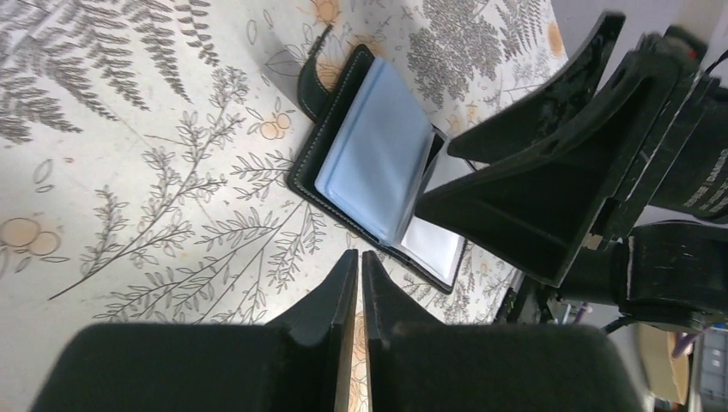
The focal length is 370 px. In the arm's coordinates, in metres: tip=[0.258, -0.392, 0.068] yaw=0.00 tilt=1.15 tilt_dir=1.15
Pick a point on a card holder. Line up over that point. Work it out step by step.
Card holder: at (324, 105)
Where the gripper would land: (286, 254)
Offset right in the picture ≈ 0.020 m
Offset up in the picture ≈ 0.084 m
Picture right, in the arm's axes = (cos(yaw), sin(yaw)) = (cos(0.00), sin(0.00)) = (1.000, 0.000)
Picture up, in the arm's axes = (-sin(yaw), cos(yaw)) = (0.000, 1.000)
Move = offset right × picture right + offset up × picture up = 0.020 × (1.000, 0.000) + 0.084 × (0.000, 1.000) = (0.020, 0.084) m
Target = tip + move = (0.258, -0.392) + (0.020, 0.084) = (0.278, -0.308) m
Distance to move = √(0.020² + 0.084²) = 0.086 m
Already lined up (within 0.02 m)? 0.086 ≥ 0.02, so no
